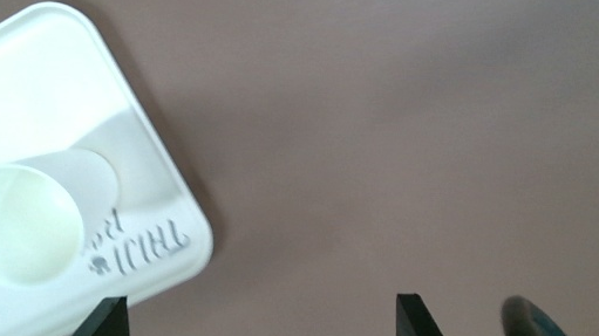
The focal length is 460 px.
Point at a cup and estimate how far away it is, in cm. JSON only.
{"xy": [25, 217], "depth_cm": 29.7}
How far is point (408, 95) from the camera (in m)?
0.32
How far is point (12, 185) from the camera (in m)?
0.29
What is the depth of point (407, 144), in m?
0.33
